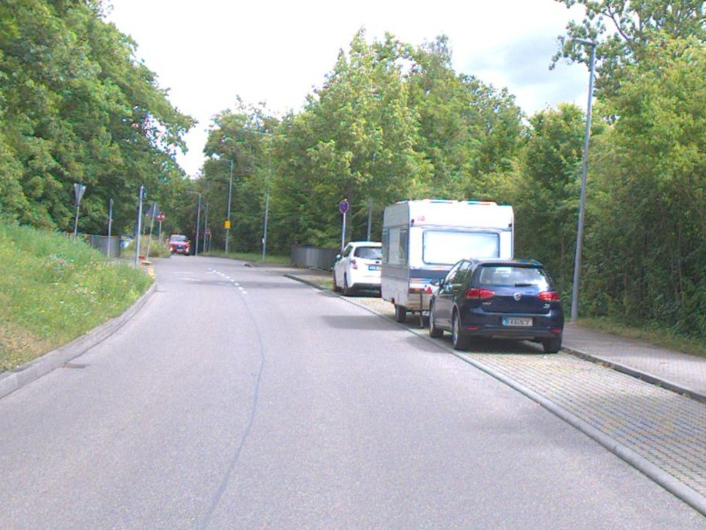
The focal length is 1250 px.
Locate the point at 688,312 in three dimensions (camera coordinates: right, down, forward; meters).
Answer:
(6.34, 0.85, 23.26)

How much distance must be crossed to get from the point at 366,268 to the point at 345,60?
32.6 ft

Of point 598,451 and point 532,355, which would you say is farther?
point 532,355

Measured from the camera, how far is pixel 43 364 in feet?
49.5

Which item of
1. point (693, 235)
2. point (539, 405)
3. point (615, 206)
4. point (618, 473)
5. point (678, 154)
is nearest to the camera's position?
point (618, 473)

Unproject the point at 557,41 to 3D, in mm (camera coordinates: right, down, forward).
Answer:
(10981, -11411, 66359)

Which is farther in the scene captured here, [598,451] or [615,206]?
[615,206]

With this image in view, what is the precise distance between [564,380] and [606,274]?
43.7ft

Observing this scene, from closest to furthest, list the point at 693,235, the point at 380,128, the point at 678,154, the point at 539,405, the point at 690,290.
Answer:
the point at 539,405, the point at 678,154, the point at 690,290, the point at 693,235, the point at 380,128

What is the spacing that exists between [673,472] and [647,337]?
1449cm

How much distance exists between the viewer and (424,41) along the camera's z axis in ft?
226

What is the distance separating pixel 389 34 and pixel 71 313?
54.0 meters

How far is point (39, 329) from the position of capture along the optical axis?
715 inches

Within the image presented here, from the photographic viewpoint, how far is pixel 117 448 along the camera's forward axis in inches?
398

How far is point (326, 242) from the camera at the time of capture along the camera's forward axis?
69141 millimetres

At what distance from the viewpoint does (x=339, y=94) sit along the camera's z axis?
44.2 m

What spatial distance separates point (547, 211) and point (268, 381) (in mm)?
17557

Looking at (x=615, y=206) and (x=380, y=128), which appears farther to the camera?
(x=380, y=128)

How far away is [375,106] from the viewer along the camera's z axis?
44592 mm

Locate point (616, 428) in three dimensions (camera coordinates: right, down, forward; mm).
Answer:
(2401, 1414, 11258)

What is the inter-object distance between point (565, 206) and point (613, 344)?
8.74m

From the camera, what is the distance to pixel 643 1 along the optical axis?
61.5 m

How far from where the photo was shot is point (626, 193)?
84.2ft
